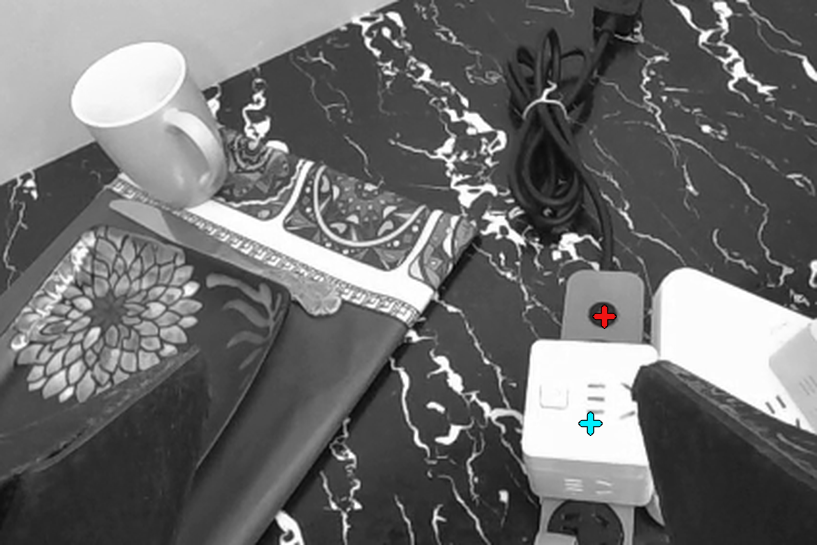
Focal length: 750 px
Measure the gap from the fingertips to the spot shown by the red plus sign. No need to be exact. 30 cm.
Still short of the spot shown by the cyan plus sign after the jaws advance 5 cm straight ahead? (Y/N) Y.
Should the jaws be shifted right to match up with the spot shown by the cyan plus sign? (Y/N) Y.
